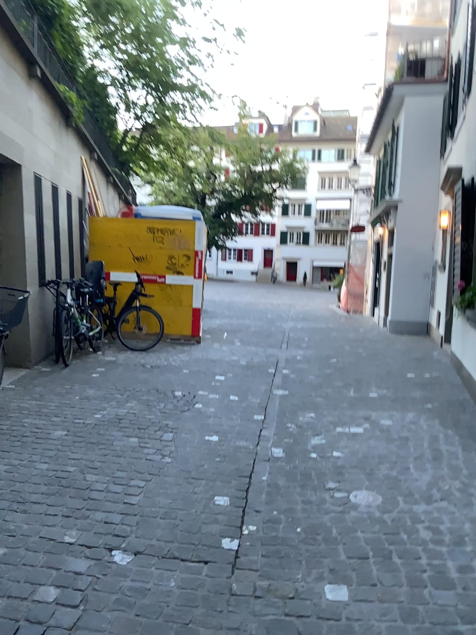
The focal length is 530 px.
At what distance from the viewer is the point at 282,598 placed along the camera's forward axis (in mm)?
2109

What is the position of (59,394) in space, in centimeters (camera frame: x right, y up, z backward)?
(-165, -78, -492)

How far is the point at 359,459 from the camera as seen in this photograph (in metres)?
3.55

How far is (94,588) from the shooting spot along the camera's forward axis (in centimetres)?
210

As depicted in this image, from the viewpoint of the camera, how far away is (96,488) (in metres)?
2.98

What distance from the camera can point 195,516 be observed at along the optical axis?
2750mm

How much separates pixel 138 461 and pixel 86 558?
3.72 feet

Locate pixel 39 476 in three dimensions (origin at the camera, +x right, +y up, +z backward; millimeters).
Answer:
(-1162, -975, -3107)

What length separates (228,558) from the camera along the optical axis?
238 cm

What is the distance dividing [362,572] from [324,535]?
1.09 feet

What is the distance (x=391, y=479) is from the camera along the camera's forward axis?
321cm

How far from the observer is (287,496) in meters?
3.02

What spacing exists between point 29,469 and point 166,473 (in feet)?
2.70

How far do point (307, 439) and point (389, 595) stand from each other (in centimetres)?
190

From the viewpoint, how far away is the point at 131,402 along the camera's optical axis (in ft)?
15.9

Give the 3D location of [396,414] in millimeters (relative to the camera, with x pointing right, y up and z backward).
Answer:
(1361, -884, -4500)
